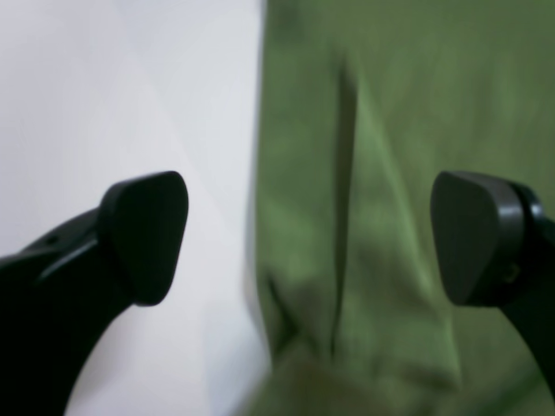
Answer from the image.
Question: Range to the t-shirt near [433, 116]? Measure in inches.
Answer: 7.3 inches

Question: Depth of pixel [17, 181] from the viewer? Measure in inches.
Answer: 10.6 inches

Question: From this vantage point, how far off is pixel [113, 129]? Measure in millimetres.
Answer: 244 millimetres

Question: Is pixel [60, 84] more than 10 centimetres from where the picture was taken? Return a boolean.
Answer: true

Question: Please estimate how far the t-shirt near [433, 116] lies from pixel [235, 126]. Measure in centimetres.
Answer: 12.9 centimetres

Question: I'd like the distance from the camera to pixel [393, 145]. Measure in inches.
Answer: 7.4 inches

